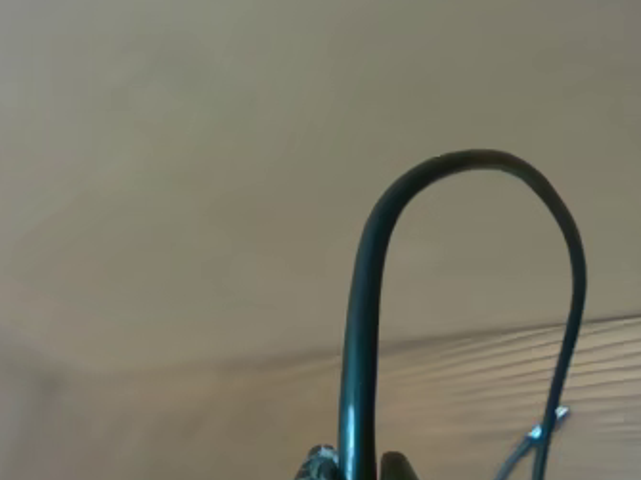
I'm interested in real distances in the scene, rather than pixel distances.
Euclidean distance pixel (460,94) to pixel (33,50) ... 235 mm
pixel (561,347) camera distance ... 410 mm
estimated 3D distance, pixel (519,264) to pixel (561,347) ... 76 mm
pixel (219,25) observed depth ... 293 mm
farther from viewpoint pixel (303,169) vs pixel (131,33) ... pixel (303,169)
